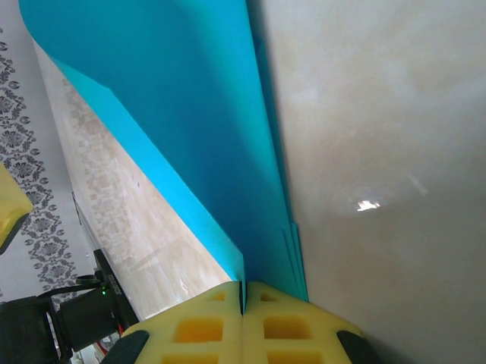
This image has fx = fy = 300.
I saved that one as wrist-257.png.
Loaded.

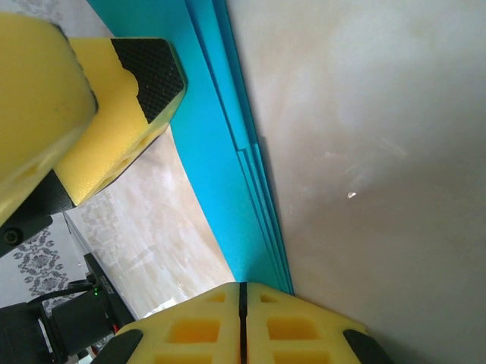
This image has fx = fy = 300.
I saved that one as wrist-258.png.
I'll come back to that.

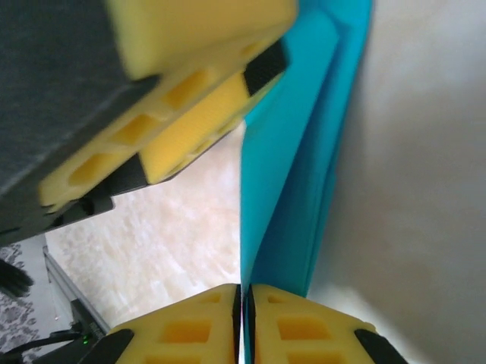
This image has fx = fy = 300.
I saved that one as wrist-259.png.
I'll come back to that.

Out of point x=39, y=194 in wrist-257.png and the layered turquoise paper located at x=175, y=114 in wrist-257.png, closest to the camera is the layered turquoise paper located at x=175, y=114 in wrist-257.png.
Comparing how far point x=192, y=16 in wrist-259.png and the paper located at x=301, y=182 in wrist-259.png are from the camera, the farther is the paper located at x=301, y=182 in wrist-259.png.
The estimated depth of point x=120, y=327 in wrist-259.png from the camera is 6.4 cm.
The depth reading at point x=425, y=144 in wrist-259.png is 7.4 cm.
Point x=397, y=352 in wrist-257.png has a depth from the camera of 5.8 cm.
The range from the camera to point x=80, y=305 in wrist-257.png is 36.1 cm.
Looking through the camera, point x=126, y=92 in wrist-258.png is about 8.2 cm away.
